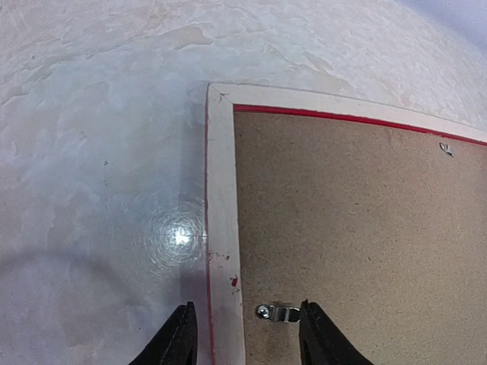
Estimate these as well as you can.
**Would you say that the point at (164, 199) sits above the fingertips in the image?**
yes

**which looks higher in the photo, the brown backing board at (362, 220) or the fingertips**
the brown backing board at (362, 220)

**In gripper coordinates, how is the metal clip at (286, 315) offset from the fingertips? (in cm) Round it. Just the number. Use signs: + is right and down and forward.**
2, 4, 3

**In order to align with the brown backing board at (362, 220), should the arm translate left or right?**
right

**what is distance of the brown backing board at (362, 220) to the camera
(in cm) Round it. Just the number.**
16

